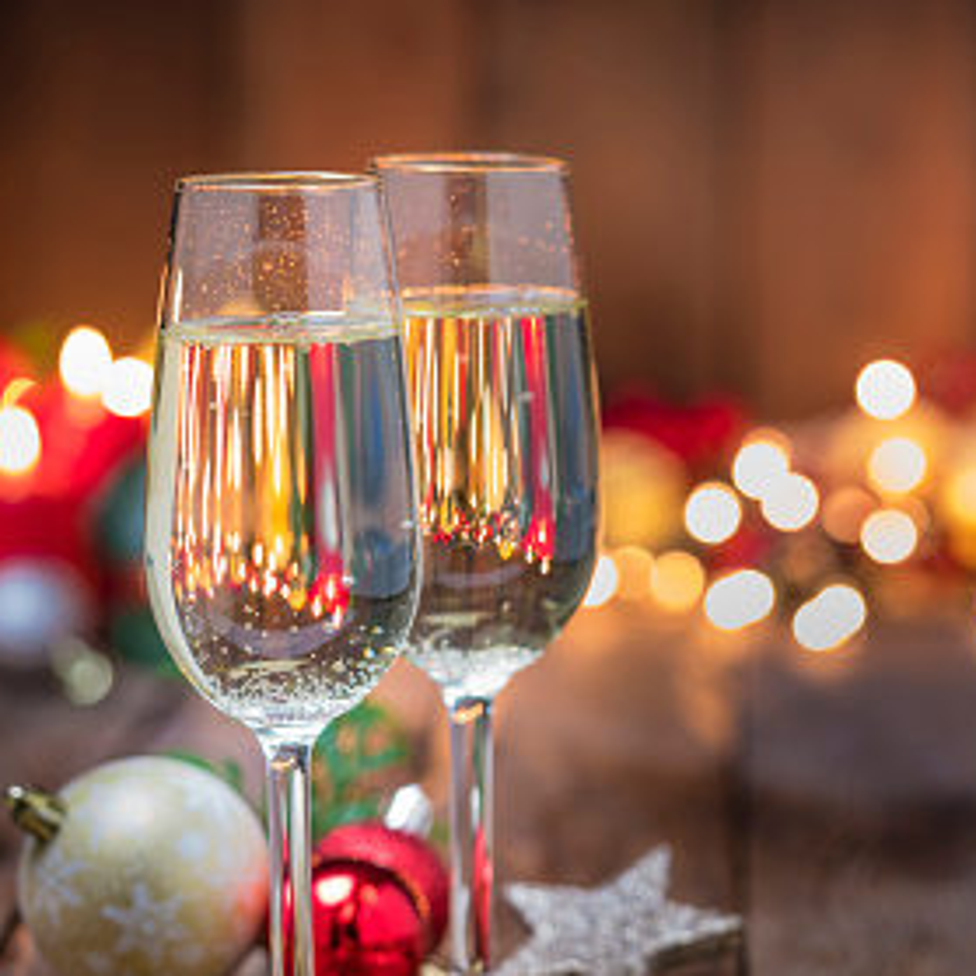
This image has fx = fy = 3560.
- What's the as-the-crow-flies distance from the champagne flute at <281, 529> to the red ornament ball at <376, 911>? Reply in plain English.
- It comes to 6.2 inches.
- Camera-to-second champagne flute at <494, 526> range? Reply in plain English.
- 31.1 inches from the camera.
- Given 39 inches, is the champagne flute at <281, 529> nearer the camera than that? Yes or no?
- yes
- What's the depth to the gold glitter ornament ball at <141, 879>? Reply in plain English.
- About 33.3 inches.
